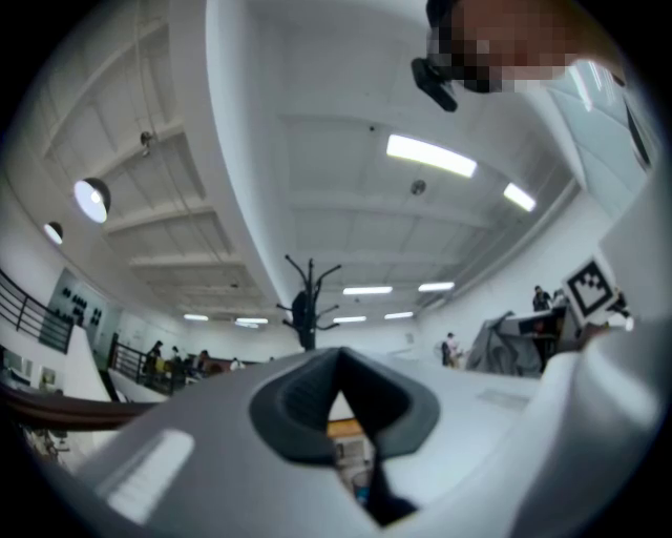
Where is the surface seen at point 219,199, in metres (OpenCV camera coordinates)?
(-0.782, -0.467, 0.863)

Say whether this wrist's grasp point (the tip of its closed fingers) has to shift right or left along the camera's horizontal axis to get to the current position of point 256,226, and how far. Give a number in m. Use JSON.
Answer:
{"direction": "left", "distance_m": 0.736}

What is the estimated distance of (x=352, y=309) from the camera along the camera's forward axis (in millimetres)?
6169

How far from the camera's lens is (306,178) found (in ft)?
7.497

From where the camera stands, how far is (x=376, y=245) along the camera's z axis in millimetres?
3668

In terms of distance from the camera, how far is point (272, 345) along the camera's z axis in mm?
5291

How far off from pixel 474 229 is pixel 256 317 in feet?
24.562

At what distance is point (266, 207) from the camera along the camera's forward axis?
1617 millimetres

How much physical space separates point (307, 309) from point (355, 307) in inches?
221.77

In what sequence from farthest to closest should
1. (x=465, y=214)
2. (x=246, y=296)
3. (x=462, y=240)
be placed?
1. (x=246, y=296)
2. (x=462, y=240)
3. (x=465, y=214)

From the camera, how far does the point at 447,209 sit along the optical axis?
2901 mm

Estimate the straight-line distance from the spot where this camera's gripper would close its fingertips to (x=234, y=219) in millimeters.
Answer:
1254

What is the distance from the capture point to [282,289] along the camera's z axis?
242.2cm

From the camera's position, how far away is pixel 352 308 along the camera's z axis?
6126mm

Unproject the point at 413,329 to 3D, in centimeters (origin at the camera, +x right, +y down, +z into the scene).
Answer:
(327.1, 260.4, 617.9)

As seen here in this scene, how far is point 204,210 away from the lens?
2.283m

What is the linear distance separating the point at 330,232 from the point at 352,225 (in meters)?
0.486

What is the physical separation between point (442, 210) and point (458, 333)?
430.6cm

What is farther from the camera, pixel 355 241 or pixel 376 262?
pixel 376 262

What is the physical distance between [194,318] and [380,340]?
7431mm

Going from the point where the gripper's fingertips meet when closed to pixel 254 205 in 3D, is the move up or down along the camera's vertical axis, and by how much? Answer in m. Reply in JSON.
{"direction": "up", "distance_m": 0.618}

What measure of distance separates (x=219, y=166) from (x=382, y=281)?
4820 millimetres

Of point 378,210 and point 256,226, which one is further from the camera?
point 378,210

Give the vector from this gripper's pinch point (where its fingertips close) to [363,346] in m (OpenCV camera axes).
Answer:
(0.990, 2.839, 5.412)

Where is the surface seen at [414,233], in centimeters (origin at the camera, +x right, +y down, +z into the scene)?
(181.1, -82.9, 345.3)

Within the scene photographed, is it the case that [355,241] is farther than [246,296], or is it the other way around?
[246,296]

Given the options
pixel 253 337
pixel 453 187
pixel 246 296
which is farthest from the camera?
pixel 253 337
